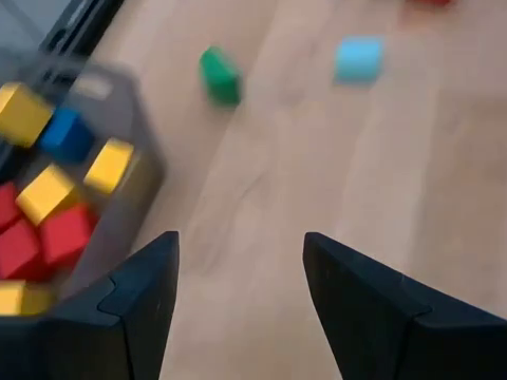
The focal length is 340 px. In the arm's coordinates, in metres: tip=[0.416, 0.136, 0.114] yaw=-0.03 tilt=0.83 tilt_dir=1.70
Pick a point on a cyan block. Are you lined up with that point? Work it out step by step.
Cyan block: at (358, 68)
Spot straight below the gripper: (258, 307)
Error right in the image ≈ 0.085 m
Error up in the image ≈ 0.165 m
Image right, in the arm's axes = (cos(yaw), sin(yaw)) = (cos(-0.03), sin(-0.03)) = (1.000, -0.030)
Image up, in the arm's axes = (-sin(yaw), cos(yaw)) = (0.030, 1.000)
Move = error right × image right + error up × image up = 0.085 × (1.000, -0.030) + 0.165 × (0.030, 1.000) = (0.090, 0.162) m
New position = tip + move = (0.416, 0.136) + (0.090, 0.162) = (0.506, 0.298) m
Distance to move = √(0.090² + 0.162²) = 0.185 m
Lined up (within 0.02 m)? 0.185 ≥ 0.02, so no
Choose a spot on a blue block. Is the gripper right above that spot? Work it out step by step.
Blue block: at (67, 138)
Spot straight below the gripper: (258, 307)
Error right in the image ≈ -0.134 m
Error up in the image ≈ 0.120 m
Image right, in the arm's axes = (cos(yaw), sin(yaw)) = (cos(-0.03), sin(-0.03)) = (1.000, -0.030)
Image up, in the arm's axes = (-sin(yaw), cos(yaw)) = (0.030, 1.000)
Move = error right × image right + error up × image up = -0.134 × (1.000, -0.030) + 0.120 × (0.030, 1.000) = (-0.130, 0.124) m
New position = tip + move = (0.416, 0.136) + (-0.130, 0.124) = (0.286, 0.260) m
Distance to move = √((-0.130)² + 0.124²) = 0.180 m
Lined up (within 0.02 m)? 0.180 ≥ 0.02, so no
